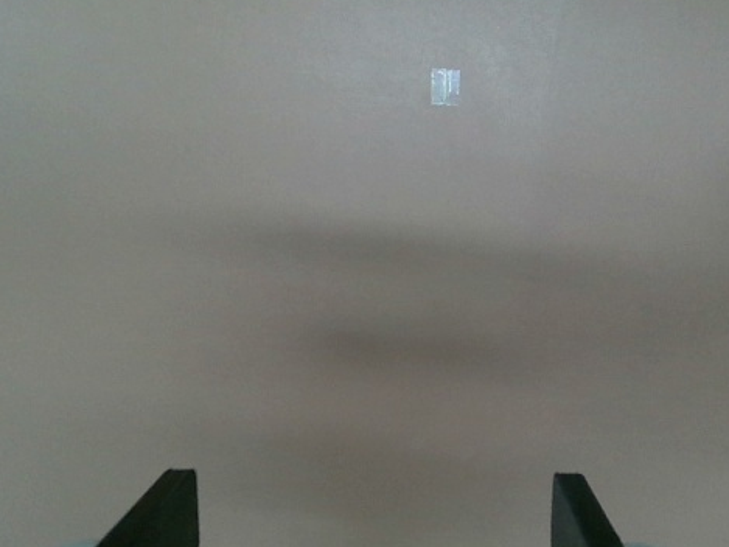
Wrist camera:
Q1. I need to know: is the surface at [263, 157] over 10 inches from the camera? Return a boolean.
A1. True

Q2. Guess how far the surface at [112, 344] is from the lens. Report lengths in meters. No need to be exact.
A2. Approximately 0.61 meters.

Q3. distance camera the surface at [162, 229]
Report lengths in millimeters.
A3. Its depth is about 575 millimeters.

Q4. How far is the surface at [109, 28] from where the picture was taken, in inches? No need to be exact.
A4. 21 inches from the camera.

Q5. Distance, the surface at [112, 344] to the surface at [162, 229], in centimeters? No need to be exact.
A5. Estimated: 13 centimeters.

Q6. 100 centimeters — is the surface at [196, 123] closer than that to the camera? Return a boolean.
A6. True

